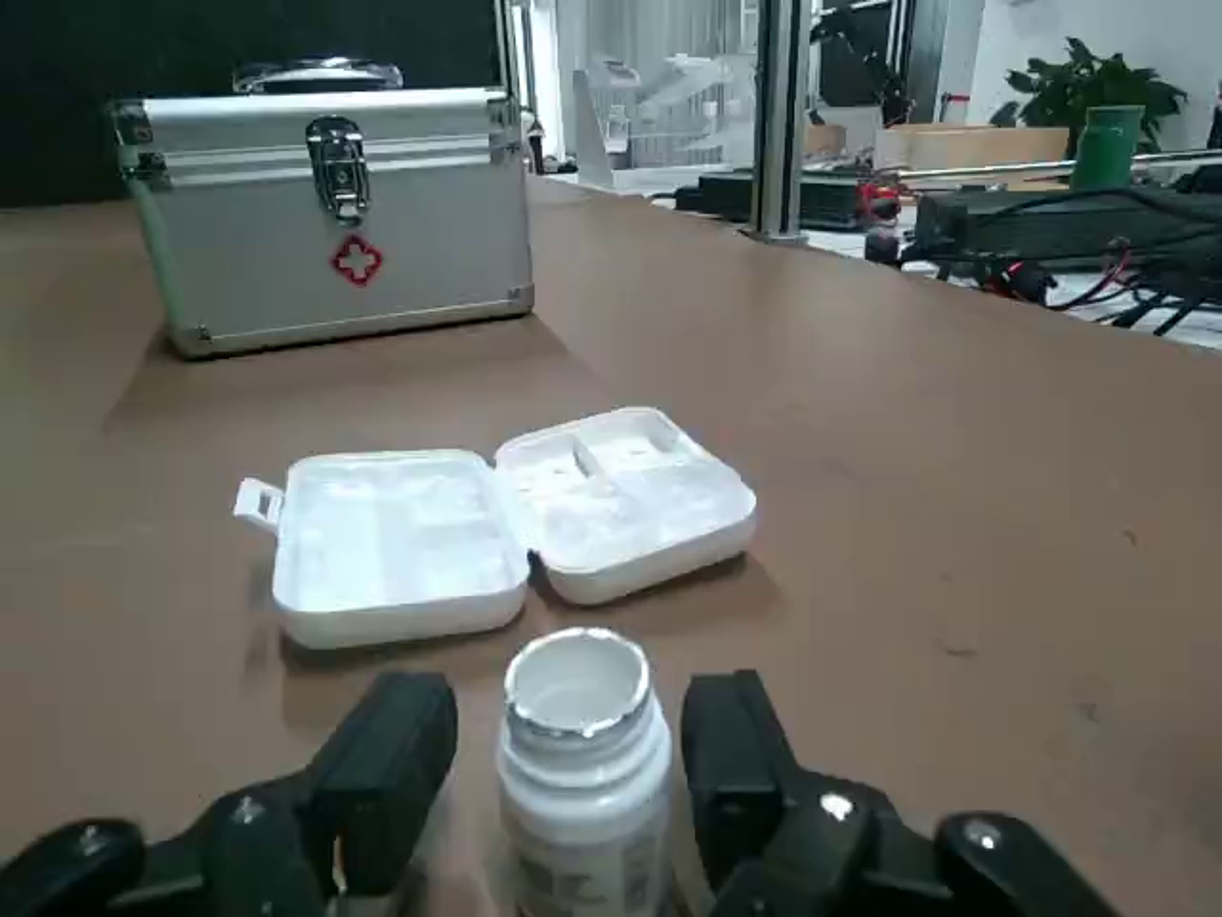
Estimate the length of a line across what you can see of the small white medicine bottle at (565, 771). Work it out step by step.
Physical span: about 3.1 cm
Endpoints: (499, 771), (671, 771)
Span in the image = 671 - 499 = 172 px
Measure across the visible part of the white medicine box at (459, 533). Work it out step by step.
Physical span: about 15.3 cm
Endpoints: (276, 563), (749, 488)
Span in the image = sqrt((749 - 276)^2 + (563 - 488)^2) = 479 px
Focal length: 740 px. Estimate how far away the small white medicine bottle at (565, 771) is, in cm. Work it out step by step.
Distance = focal length * physical span / span in the image = 740 * 3.1 / 172 = 13.3 cm
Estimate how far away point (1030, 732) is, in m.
0.184
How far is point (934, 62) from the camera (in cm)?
395.3
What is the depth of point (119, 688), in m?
0.210
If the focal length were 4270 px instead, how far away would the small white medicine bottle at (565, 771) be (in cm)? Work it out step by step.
Distance = focal length * physical span / span in the image = 4270 * 3.1 / 172 = 77.0 cm
